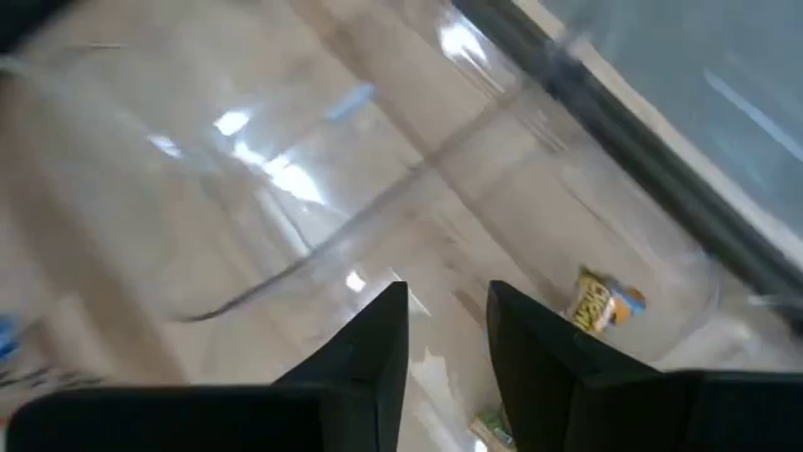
Please give the three-axis offset from the jaws to the bar seen at (601, 301). 0.107 m to the right, 0.071 m down, 0.116 m forward.
